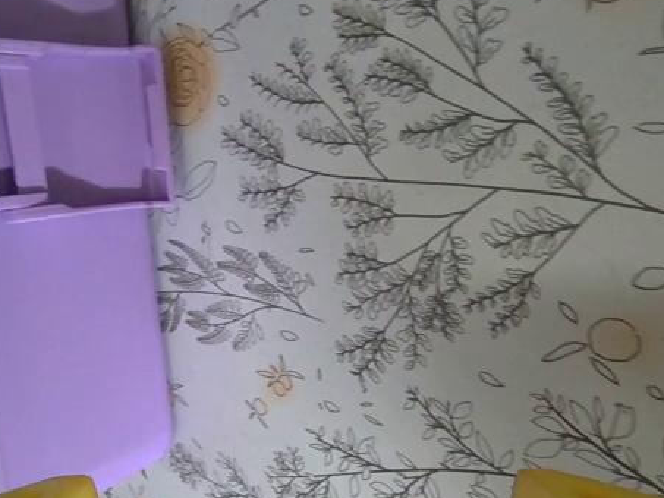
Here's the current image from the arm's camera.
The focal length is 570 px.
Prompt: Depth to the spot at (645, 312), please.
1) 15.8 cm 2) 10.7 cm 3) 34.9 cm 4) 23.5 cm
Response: 2)

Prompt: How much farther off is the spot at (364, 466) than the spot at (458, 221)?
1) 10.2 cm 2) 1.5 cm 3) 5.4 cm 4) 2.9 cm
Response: 4)

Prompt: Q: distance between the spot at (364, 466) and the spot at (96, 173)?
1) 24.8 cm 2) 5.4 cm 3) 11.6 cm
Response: 3)

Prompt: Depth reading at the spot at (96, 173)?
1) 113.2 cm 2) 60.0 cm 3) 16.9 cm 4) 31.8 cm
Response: 3)

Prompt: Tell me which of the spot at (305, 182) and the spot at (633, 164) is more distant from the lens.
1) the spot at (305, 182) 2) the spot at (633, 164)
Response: 1)

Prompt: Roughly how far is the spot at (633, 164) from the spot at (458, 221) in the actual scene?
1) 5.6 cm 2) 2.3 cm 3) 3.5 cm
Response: 3)

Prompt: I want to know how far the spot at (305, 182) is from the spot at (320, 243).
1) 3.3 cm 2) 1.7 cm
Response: 2)

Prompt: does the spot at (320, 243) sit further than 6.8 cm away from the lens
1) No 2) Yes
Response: 2)

